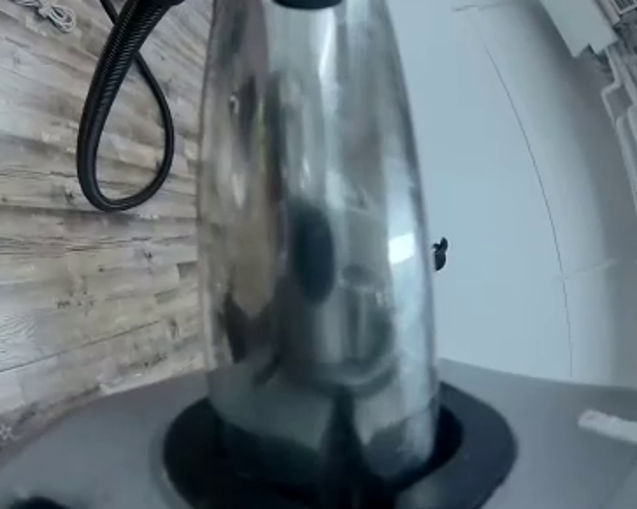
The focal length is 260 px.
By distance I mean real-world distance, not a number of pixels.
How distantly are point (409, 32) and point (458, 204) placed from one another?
1625 mm

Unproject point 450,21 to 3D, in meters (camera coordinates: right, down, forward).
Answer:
(1.204, -2.067, 1.710)

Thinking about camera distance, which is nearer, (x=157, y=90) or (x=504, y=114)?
(x=157, y=90)

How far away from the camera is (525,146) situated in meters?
1.70

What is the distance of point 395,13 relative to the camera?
183.1 centimetres

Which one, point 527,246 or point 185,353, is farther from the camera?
point 527,246

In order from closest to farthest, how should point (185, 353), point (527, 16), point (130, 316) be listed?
point (130, 316), point (185, 353), point (527, 16)

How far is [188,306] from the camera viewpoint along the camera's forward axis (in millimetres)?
1034

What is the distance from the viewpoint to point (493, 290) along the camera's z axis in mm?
1876

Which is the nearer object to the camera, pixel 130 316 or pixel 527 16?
pixel 130 316

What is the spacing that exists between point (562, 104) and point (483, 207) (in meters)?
1.22

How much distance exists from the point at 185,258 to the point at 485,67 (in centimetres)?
261.3

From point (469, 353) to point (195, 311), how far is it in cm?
201.6

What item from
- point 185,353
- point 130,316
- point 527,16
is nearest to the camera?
point 130,316

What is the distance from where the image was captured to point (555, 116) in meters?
1.58

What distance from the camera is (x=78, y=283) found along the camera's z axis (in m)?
0.62

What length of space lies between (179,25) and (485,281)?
9.009 ft

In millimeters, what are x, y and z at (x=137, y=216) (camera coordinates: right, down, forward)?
(-661, -122, 864)

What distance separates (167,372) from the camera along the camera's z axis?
861mm

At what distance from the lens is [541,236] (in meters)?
1.74

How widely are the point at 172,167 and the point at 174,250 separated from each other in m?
0.38

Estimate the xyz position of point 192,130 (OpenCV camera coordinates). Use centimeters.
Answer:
(-66.1, -62.5, 121.2)

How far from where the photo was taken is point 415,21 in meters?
1.80
